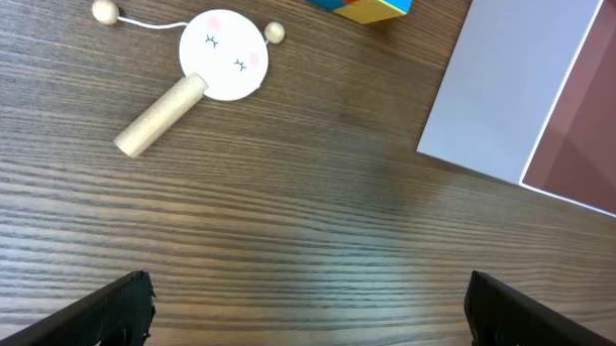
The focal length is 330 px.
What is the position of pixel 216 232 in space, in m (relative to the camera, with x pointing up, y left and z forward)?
(-0.041, 0.063, 0.227)

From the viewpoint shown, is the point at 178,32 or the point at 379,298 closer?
the point at 178,32

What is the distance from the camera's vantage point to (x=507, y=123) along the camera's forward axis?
19.8cm

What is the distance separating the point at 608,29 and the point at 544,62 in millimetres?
220

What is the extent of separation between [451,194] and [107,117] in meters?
0.275

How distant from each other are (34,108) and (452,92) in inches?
10.38

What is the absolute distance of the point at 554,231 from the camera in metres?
0.378

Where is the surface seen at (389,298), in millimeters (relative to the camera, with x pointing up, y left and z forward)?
(-118, -77, 307)

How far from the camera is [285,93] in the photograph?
8.55 inches

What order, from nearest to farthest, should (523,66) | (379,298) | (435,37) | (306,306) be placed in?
(523,66) → (435,37) → (306,306) → (379,298)

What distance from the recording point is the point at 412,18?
236mm

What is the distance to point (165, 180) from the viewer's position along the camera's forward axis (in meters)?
0.205

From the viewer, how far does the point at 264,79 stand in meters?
0.210

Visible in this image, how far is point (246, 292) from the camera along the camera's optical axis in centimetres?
24.8

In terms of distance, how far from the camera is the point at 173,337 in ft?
0.777

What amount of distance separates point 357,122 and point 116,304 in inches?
7.74

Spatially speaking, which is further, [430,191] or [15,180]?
[430,191]

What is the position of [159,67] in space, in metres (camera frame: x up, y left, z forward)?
(0.060, 0.085, 0.186)

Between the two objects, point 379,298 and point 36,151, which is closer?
point 36,151

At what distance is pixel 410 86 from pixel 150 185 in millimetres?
197

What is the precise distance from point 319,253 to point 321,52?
0.152m

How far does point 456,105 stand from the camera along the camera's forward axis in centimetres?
23.8

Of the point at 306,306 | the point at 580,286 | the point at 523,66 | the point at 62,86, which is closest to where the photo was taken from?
the point at 62,86
